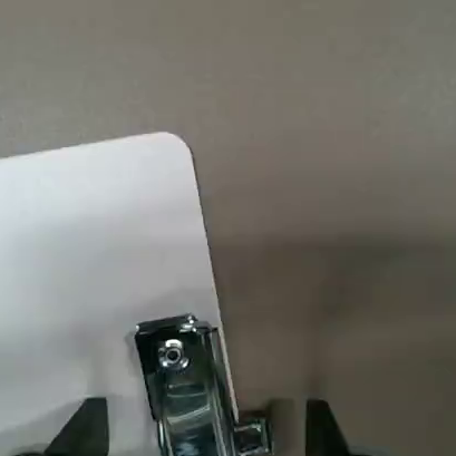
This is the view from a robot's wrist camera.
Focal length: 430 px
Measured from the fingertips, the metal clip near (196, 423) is 1 centimetre away.
